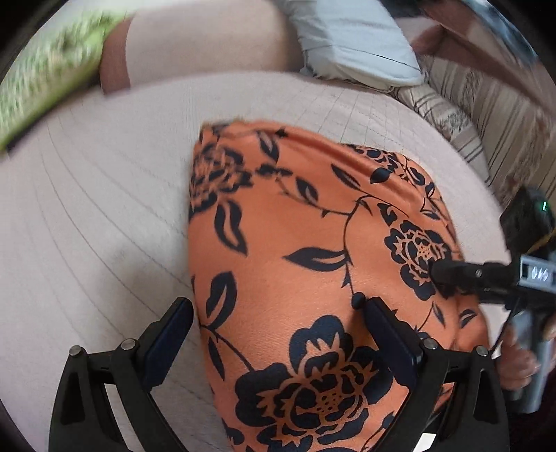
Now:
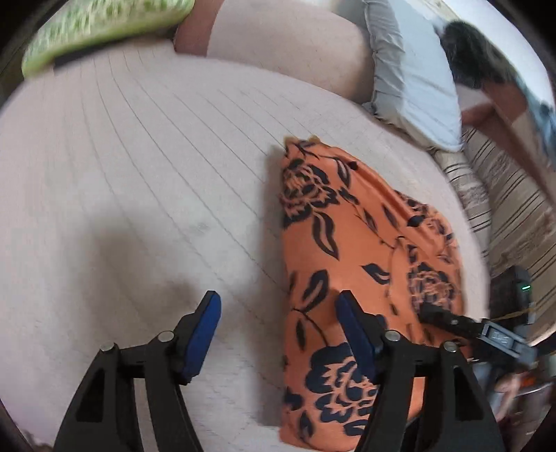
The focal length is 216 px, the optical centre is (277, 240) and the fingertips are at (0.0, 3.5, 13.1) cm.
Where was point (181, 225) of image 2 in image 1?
[104, 257]
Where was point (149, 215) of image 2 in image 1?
[80, 256]
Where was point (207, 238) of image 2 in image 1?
[125, 263]
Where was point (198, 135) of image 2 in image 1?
[118, 164]
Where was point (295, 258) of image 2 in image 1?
[194, 260]
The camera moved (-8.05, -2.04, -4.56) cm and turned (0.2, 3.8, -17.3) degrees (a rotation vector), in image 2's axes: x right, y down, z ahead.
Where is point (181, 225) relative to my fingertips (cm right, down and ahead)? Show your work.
In image 1: (104, 257)
Lens distortion: too large to triangulate
Depth ≈ 19.0 cm
Right of the camera ≈ -9.1 cm
Down from the camera ≈ -1.4 cm
Offset = (right, down, depth) − fingertips = (-9.1, -1.4, 19.0) − (0.0, 3.5, 13.1) = (-9.1, -4.9, 5.9) cm
Between the fingers? no
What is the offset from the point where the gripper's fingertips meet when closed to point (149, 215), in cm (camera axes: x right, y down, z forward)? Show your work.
In image 1: (80, 256)
Lens distortion: too large to triangulate
Depth ≈ 18.4 cm
Right of the camera ≈ -12.6 cm
Down from the camera ≈ -2.5 cm
Offset = (right, down, depth) − fingertips = (-12.6, -2.5, 18.4) − (0.0, 3.5, 13.1) = (-12.6, -6.0, 5.3) cm
Between the fingers? no
